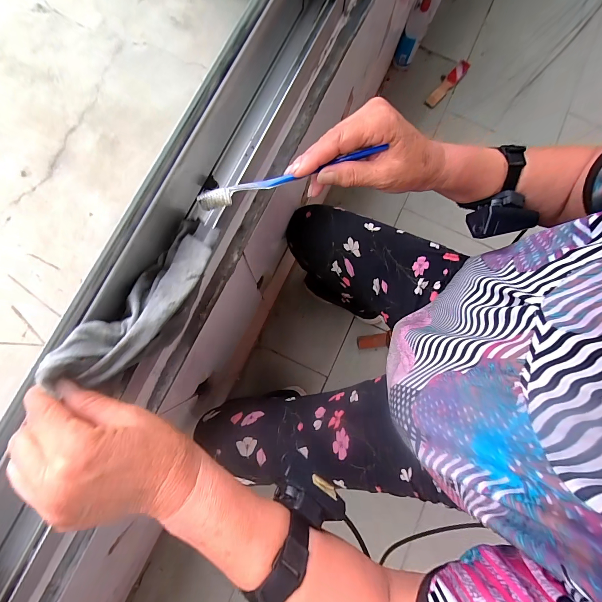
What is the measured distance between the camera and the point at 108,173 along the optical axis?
4.102 feet

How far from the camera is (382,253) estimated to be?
0.512m

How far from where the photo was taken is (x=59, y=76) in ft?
4.279

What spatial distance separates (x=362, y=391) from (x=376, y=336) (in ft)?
1.446

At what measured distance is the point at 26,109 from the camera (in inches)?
50.30

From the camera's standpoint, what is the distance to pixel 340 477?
1.472 feet

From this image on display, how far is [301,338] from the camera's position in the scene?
93.2 cm

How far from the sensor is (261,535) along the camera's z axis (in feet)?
0.749

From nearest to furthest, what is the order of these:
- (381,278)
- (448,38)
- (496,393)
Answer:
(496,393) → (381,278) → (448,38)

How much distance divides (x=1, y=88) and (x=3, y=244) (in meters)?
0.705

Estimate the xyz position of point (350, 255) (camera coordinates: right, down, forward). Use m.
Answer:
(0.084, -0.076, 0.521)

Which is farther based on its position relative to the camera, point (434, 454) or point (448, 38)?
point (448, 38)

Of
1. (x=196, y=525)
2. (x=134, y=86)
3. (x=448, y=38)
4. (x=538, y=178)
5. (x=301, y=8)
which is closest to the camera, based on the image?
(x=196, y=525)

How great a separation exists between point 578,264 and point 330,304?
72.1cm

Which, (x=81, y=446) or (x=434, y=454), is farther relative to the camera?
(x=434, y=454)

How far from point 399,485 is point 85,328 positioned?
466 millimetres

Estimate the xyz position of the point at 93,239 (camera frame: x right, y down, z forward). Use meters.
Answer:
(-0.834, -0.245, 1.237)

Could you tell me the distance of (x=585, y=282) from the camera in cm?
22.3

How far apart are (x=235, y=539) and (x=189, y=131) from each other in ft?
1.089

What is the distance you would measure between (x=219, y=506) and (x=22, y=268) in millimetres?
1404

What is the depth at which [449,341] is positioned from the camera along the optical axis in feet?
1.097

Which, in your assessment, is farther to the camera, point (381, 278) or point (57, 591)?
point (381, 278)

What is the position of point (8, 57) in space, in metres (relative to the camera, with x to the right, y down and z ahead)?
(-1.266, -1.053, 1.333)
